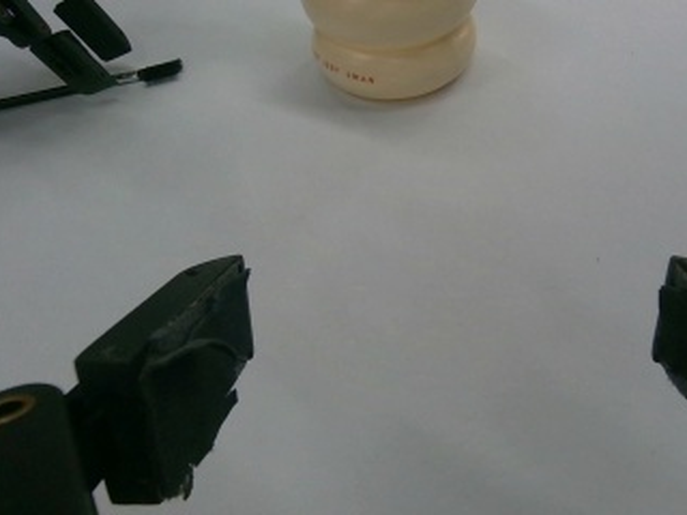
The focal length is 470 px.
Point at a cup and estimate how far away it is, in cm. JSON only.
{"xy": [391, 48], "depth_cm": 24.9}
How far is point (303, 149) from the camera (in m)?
0.26
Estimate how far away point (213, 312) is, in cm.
7.8
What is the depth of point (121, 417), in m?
0.06
